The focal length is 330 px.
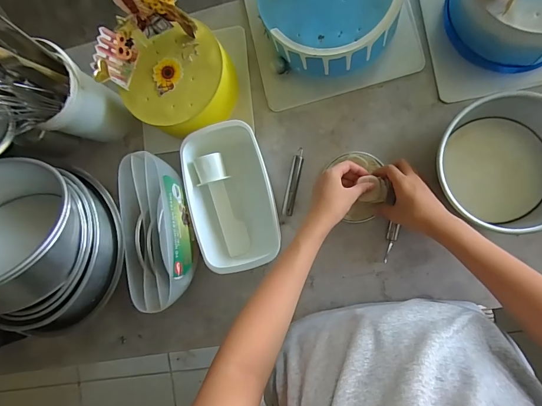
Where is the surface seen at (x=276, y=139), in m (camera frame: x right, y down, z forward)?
(0.012, -0.110, 0.568)

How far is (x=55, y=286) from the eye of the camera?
0.47 metres

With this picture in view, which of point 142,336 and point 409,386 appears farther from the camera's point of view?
point 142,336

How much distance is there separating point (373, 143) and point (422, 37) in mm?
190

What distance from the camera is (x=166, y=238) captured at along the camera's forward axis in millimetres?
472

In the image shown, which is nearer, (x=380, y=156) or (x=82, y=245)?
(x=82, y=245)

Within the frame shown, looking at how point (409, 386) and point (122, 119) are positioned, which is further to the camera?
point (122, 119)

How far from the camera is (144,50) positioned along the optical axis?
54.4 centimetres

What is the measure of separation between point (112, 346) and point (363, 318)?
494 millimetres

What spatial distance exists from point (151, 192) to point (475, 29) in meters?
0.52

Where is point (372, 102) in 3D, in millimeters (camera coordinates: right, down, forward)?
(170, -168, 531)

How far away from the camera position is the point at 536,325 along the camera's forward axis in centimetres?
29.2

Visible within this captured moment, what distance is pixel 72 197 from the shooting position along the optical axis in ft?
1.55

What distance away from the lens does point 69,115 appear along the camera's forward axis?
0.52 meters

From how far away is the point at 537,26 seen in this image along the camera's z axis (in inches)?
15.20

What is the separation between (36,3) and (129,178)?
1.56 metres

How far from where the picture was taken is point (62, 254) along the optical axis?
46.2 cm

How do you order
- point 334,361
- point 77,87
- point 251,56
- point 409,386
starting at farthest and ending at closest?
point 251,56
point 77,87
point 334,361
point 409,386

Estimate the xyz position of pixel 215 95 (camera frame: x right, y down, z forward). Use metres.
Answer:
(-0.085, -0.170, 0.525)

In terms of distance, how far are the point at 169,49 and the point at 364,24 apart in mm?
306

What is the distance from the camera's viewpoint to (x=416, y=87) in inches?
20.28

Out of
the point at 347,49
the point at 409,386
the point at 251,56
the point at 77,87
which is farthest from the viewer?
the point at 251,56

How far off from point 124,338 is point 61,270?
21.9cm
